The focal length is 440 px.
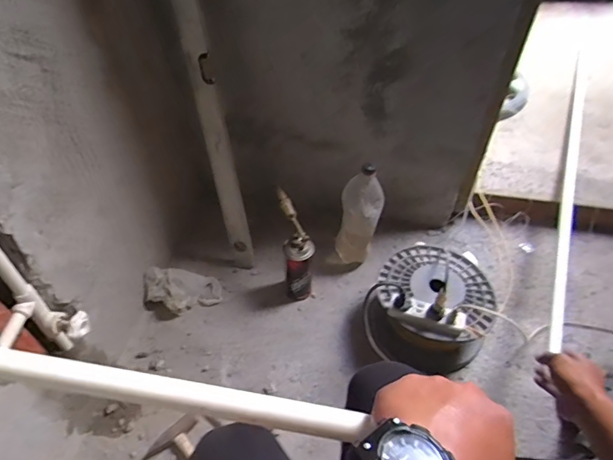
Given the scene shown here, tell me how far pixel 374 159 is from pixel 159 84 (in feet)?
1.879

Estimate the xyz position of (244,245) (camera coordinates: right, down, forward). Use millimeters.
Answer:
(-163, 40, 1143)

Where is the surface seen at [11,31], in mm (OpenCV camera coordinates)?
(-409, -276, 597)

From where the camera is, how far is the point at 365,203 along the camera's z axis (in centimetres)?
104.4

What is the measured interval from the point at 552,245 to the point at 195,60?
99.8 centimetres

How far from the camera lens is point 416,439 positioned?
24.4 centimetres

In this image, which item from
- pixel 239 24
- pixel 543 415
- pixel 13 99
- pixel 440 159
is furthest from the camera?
pixel 440 159

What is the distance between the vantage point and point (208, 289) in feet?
3.683

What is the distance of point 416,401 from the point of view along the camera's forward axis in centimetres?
28.7

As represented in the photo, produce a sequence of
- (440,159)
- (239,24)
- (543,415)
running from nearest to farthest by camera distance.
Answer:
(543,415), (239,24), (440,159)

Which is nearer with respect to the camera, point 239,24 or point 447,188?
point 239,24

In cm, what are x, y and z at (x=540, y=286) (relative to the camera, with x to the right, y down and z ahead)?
(57.7, 13.9, 113.0)

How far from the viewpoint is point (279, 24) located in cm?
100.9

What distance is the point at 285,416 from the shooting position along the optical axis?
1.008ft

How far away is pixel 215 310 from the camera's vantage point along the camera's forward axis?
1096mm

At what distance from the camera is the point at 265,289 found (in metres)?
1.174

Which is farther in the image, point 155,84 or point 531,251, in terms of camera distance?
point 531,251

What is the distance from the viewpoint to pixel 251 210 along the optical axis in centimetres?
123.2

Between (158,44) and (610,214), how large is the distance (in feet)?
3.997

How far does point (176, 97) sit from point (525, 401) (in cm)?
105.2

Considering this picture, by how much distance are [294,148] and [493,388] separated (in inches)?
29.71

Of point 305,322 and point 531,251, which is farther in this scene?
point 531,251

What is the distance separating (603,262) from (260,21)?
103.7 cm
